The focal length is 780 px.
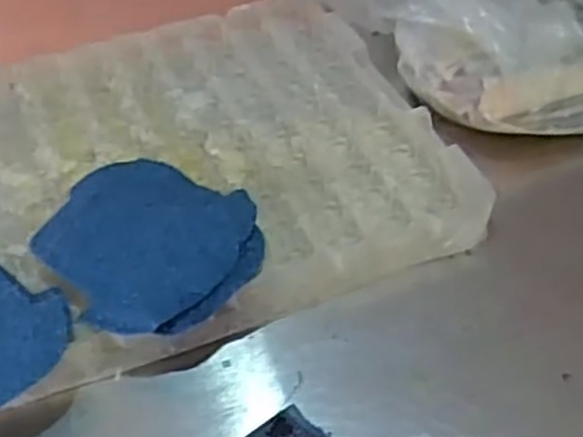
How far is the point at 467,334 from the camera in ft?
1.77

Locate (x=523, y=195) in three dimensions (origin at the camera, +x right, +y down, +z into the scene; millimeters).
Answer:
(190, -18, 637)

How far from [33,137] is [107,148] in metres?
0.07

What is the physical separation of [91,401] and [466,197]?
0.31 m

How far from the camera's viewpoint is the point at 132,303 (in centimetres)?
52.8

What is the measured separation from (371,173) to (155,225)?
0.587 feet

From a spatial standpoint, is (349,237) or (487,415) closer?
(487,415)

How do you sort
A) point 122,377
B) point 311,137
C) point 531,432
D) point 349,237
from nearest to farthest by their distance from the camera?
point 531,432 → point 122,377 → point 349,237 → point 311,137

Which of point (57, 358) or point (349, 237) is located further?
point (349, 237)

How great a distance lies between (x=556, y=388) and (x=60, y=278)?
1.141ft

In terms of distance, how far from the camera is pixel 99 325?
0.52 m

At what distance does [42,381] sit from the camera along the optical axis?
0.51m

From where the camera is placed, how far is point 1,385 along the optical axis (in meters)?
0.49

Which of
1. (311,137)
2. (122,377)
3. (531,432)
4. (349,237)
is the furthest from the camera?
(311,137)

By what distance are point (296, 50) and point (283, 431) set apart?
43.7 centimetres

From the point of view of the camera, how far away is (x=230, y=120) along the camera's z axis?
0.72 metres

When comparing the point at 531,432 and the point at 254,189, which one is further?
the point at 254,189

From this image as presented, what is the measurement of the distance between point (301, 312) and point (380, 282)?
64 mm

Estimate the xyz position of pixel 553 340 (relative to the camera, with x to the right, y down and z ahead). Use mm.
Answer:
(184, 85, 533)

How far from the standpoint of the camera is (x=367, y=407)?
49.9 centimetres

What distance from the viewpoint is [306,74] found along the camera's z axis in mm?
759

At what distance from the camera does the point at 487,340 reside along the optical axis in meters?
0.54

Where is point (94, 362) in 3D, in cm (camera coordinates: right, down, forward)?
(-13.1, 9.6, 52.2)
